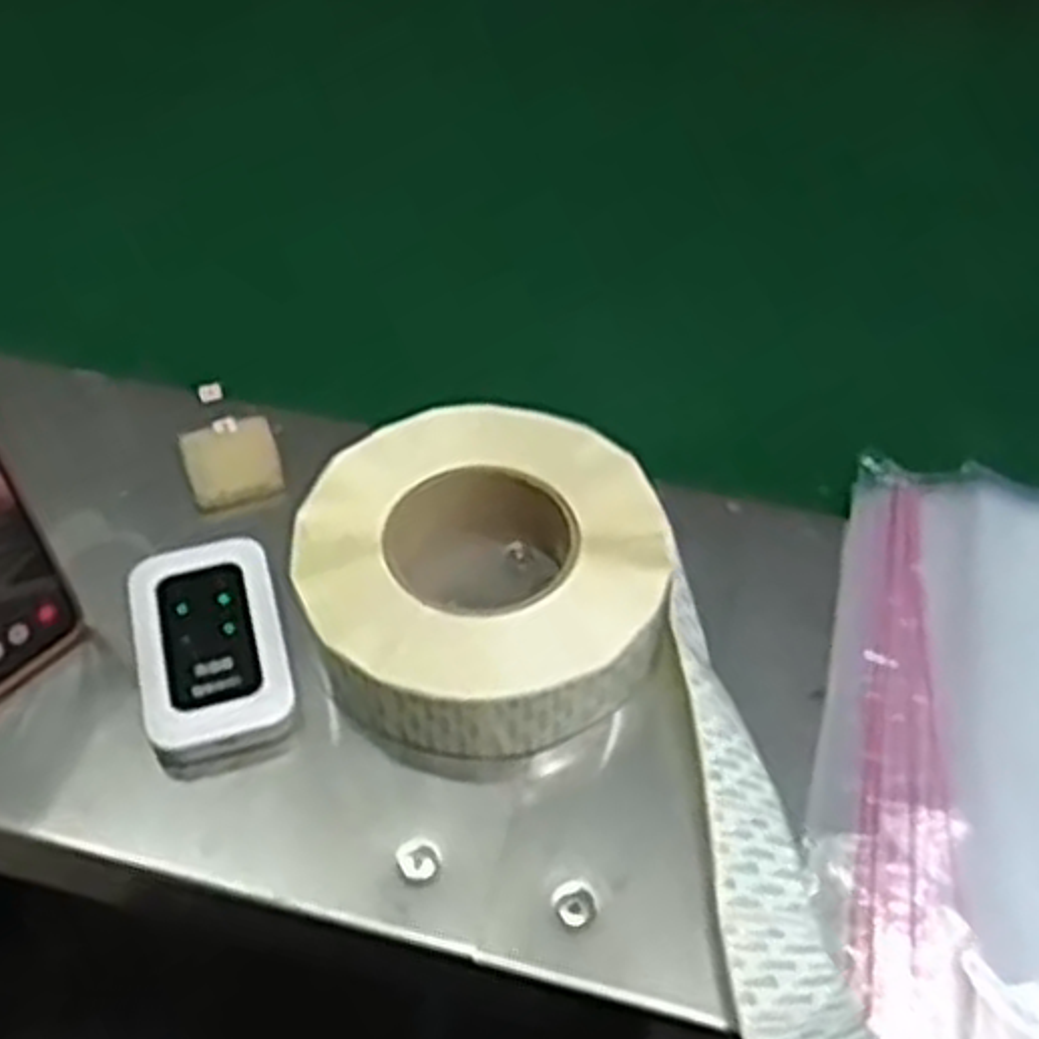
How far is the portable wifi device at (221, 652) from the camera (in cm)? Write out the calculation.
Edge pixels: (182, 548), (227, 759)
True size ≈ 8.9 cm
Size in the image = √((227 − 182)² + (759 − 548)²) = 216 px
Focal length ≈ 1290 px
Depth = focal length × true size ÷ size in the image = 1290 × 8.9 ÷ 216 = 53.2 cm
